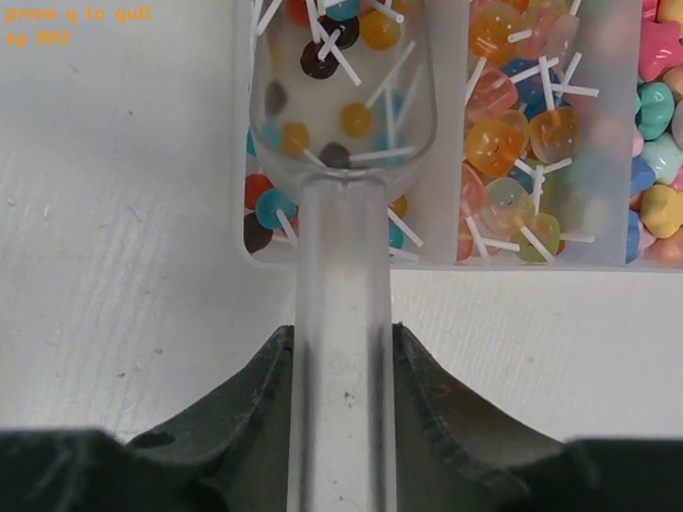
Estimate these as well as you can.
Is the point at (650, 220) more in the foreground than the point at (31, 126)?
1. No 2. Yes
1.
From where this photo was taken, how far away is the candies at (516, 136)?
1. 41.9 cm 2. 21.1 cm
2.
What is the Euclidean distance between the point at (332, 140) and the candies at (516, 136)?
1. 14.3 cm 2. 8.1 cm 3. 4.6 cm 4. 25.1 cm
2.
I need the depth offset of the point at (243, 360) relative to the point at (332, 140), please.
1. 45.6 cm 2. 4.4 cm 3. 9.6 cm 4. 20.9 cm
2.
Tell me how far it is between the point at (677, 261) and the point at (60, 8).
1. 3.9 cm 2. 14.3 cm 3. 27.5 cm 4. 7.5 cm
3.
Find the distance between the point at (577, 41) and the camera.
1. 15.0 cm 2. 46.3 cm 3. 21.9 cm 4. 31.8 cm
3.
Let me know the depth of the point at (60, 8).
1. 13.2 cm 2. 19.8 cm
2.
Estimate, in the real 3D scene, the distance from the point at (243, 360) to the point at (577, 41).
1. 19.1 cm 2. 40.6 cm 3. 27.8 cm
1.
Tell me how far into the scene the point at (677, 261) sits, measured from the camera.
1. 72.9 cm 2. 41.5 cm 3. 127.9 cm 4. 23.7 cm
4.
